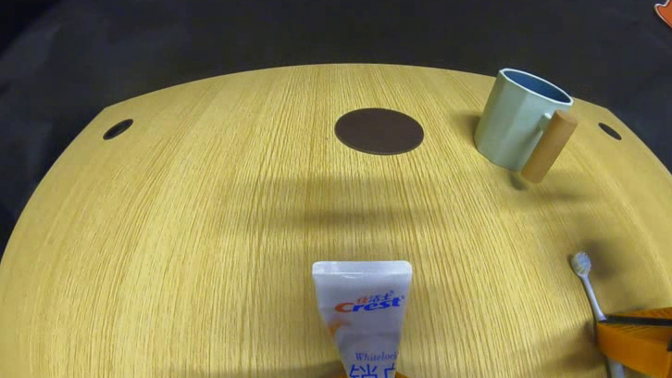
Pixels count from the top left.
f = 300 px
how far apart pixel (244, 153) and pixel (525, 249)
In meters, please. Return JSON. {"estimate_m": 0.263}
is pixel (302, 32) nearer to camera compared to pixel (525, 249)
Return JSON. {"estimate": false}
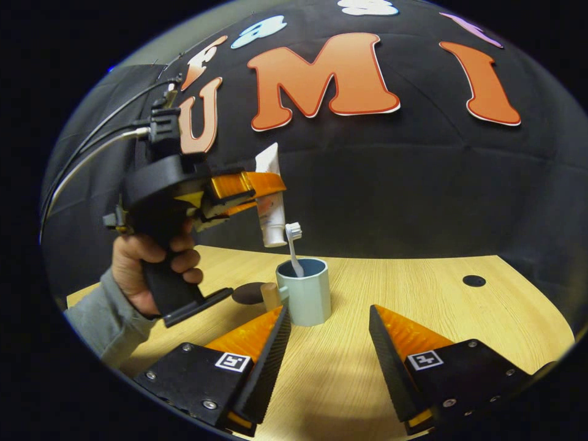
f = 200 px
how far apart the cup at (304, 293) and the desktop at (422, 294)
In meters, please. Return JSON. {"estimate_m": 0.212}
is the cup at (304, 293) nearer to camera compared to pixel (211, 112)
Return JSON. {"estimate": true}
